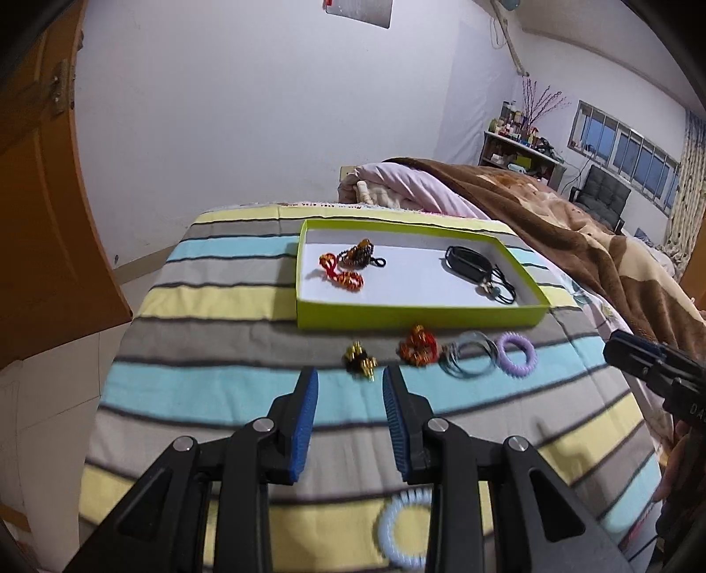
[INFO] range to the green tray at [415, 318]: 0.229 meters
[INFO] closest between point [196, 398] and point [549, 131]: Point [196, 398]
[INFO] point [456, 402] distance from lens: 0.192 meters
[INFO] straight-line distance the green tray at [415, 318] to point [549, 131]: 2.725 meters
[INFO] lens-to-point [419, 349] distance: 0.219 meters
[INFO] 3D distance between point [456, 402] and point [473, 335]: 0.067 meters
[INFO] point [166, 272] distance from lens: 0.264 meters
